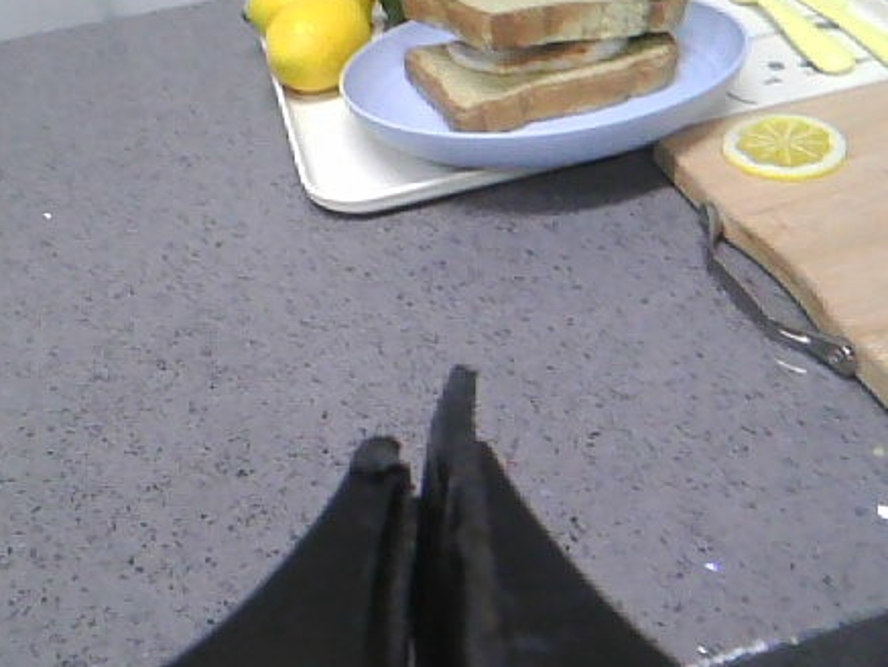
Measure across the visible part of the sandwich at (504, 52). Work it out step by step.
True span ~ 15.8 cm
Endpoints: (405, 57), (675, 46)
Apparent span = sqrt((675 - 405)**2 + (57 - 46)**2) = 270 px
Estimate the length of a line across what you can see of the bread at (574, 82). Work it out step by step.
True span ~ 14.2 cm
Endpoints: (418, 90), (672, 78)
Apparent span = sqrt((672 - 418)**2 + (90 - 78)**2) = 254 px
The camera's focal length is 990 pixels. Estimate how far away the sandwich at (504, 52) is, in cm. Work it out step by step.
Distance = focal length * true span / apparent span = 990 * 15.8 / 270 = 57.9 cm
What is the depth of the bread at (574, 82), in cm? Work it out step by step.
Distance = focal length * true span / apparent span = 990 * 14.2 / 254 = 55.3 cm
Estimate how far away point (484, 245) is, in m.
0.489
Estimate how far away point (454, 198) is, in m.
0.526
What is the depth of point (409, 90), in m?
0.603
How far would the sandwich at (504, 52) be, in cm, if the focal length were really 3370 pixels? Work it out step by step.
Distance = focal length * true span / apparent span = 3370 * 15.8 / 270 = 197.2 cm
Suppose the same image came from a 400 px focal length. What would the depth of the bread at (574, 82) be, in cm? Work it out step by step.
Distance = focal length * true span / apparent span = 400 * 14.2 / 254 = 22.4 cm
